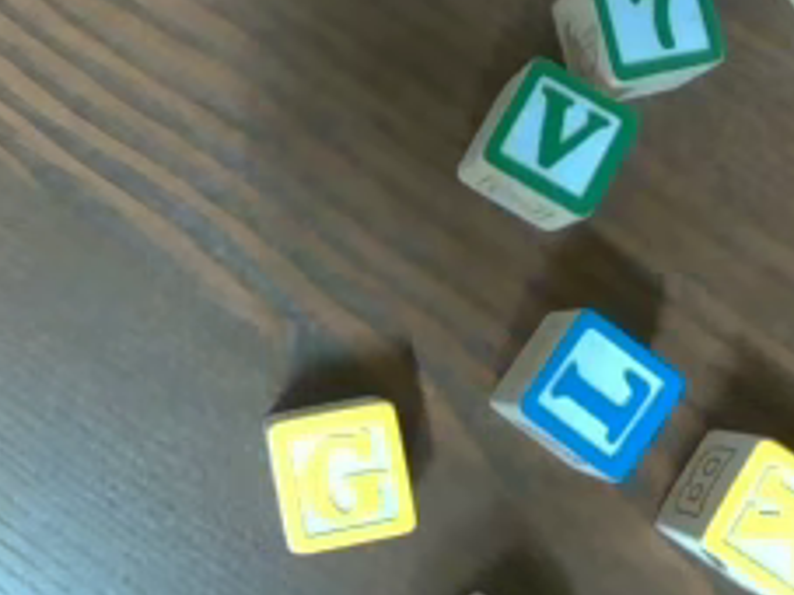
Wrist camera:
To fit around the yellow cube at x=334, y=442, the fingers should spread 30 mm.
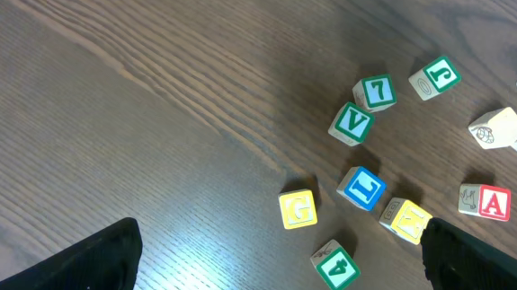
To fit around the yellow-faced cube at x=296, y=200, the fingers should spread 31 mm.
